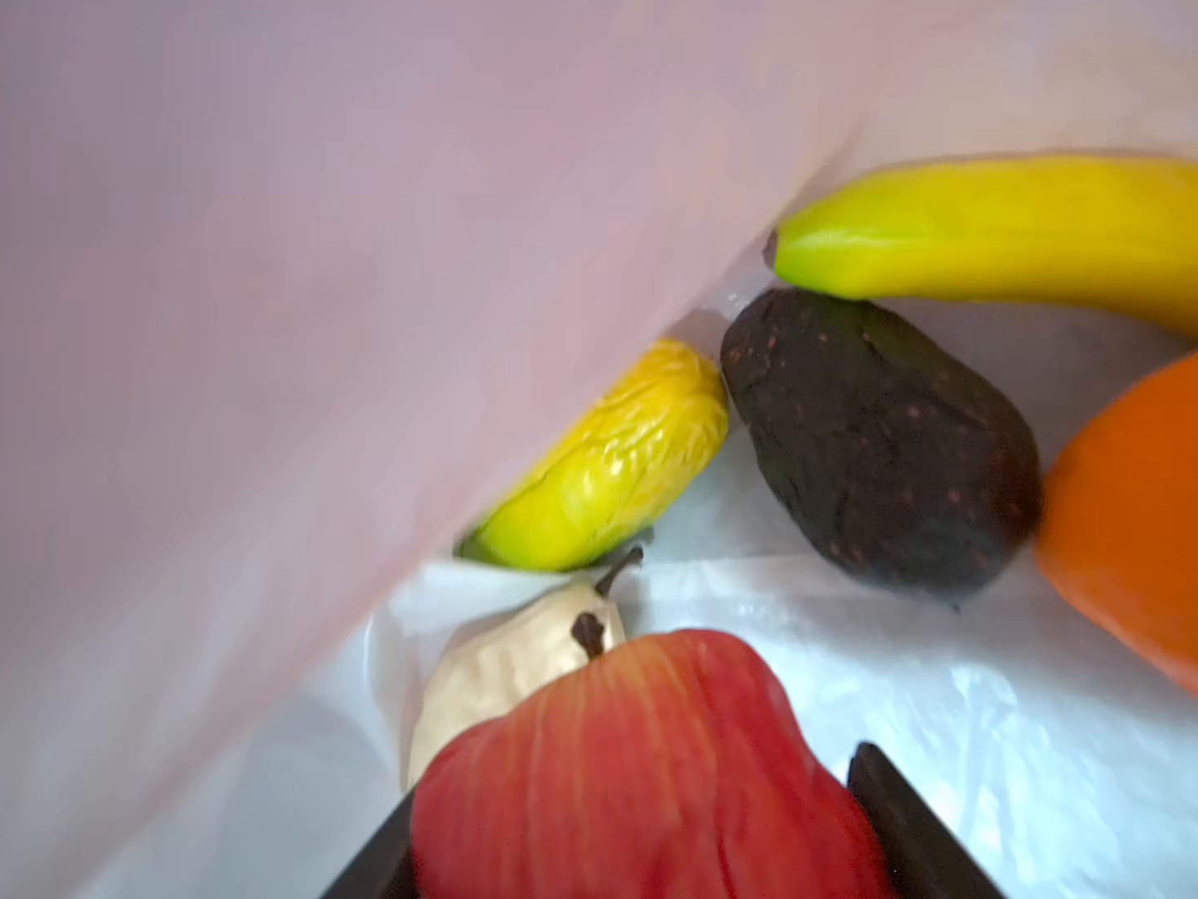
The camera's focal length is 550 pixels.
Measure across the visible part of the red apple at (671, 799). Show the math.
Actual span ≈ 5.9 cm
Edges: (414, 799), (854, 799)
Span in pixels = 854 - 414 = 440 px
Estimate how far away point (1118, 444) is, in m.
0.106
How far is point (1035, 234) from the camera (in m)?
0.127
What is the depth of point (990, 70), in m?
0.162
